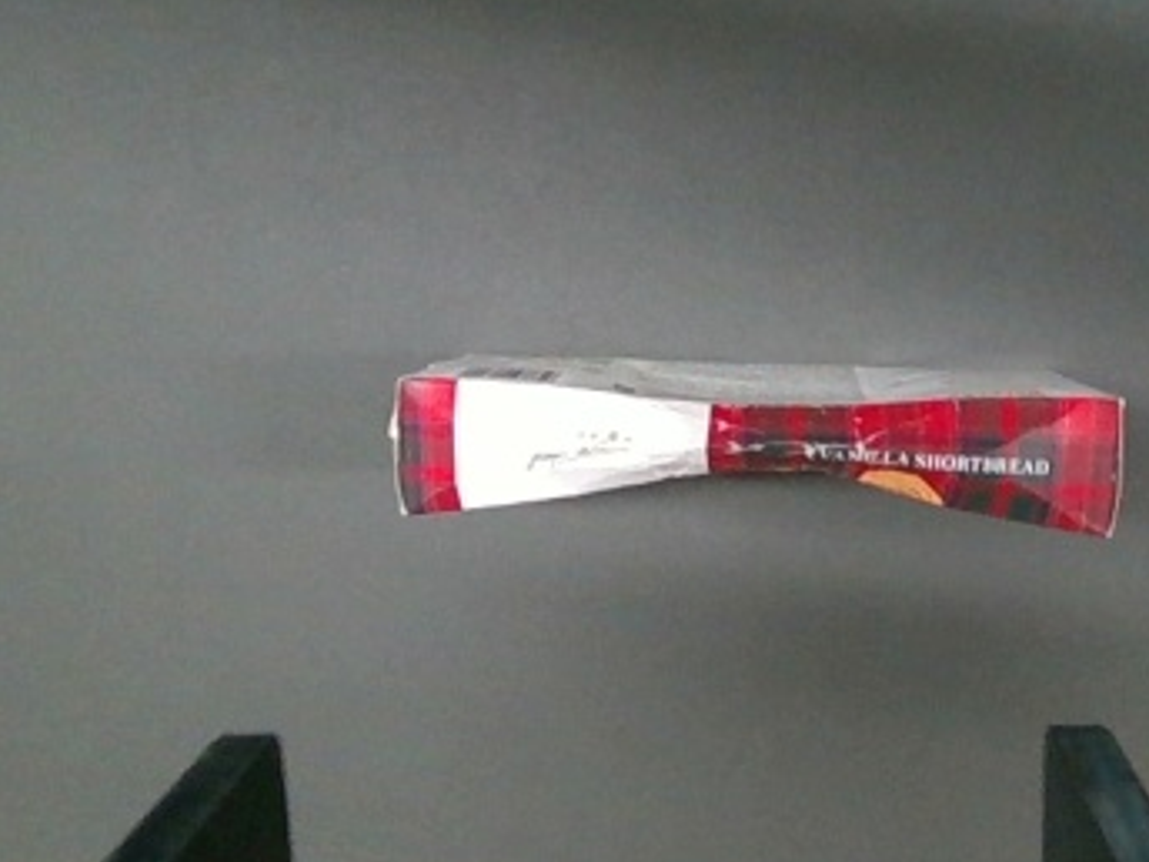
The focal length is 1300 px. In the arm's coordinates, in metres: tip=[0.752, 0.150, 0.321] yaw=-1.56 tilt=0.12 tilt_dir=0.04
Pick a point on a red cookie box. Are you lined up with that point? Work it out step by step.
Red cookie box: at (763, 452)
Spot straight below the gripper: (708, 477)
Offset right in the image ≈ 0.016 m
Offset up in the image ≈ 0.008 m
Image right, in the arm's axes = (cos(yaw), sin(yaw)) = (cos(-1.56), sin(-1.56)) = (0.011, -1.000)
Image up, in the arm's axes = (-sin(yaw), cos(yaw)) = (1.000, 0.011)
Move = offset right × image right + offset up × image up = 0.016 × (0.011, -1.000) + 0.008 × (1.000, 0.011) = (0.008, -0.016) m
Goal = tip + move = (0.752, 0.150) + (0.008, -0.016) = (0.760, 0.134) m
Length of the move = √(0.008² + (-0.016)²) = 0.018 m
Lined up (within 0.02 m)? 0.018 < 0.02, so yes
